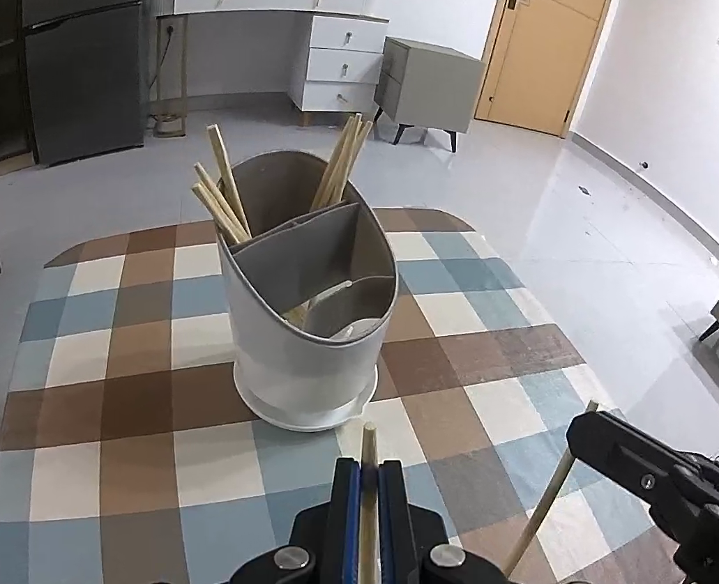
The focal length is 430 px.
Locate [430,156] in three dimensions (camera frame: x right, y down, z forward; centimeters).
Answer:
(31.4, -62.2, 186.9)

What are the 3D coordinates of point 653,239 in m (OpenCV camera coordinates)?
(1.440, -0.327, 1.767)

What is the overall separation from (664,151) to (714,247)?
711mm

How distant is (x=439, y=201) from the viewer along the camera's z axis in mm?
1504

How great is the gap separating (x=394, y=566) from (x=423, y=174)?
1709 mm

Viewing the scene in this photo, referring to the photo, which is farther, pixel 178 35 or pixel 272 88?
pixel 272 88

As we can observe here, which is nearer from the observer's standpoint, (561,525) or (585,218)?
(561,525)

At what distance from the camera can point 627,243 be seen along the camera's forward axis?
161.9 centimetres

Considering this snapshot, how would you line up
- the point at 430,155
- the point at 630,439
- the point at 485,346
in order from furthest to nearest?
1. the point at 430,155
2. the point at 485,346
3. the point at 630,439

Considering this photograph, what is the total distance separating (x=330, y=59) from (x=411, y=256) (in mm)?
1553

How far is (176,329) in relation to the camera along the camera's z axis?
0.38 metres

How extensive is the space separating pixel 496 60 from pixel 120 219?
2.37 meters

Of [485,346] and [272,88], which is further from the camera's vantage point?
[272,88]

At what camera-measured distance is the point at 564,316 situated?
109.7 centimetres

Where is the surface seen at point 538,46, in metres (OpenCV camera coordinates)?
(1.154, -1.707, 2.373)

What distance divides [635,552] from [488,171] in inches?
71.52

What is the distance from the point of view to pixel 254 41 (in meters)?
1.94

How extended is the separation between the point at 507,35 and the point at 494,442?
9.083 ft

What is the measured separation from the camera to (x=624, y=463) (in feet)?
0.38

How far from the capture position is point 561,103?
8.973 feet

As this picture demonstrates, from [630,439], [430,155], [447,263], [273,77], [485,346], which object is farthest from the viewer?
[273,77]

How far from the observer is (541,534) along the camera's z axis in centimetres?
27.0

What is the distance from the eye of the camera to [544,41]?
2.35 meters
